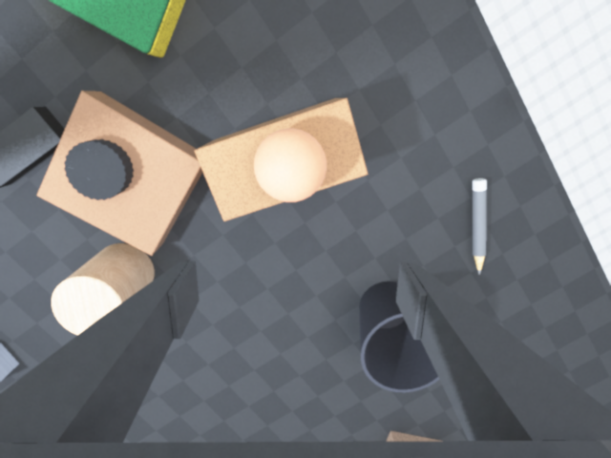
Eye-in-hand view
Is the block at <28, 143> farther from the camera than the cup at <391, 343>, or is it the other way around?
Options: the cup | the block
the cup
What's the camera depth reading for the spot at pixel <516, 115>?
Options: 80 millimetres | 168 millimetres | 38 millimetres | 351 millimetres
351 millimetres
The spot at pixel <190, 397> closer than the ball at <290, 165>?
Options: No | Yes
No
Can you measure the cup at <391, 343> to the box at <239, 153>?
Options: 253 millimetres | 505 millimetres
253 millimetres
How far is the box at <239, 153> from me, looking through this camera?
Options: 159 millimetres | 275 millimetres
275 millimetres
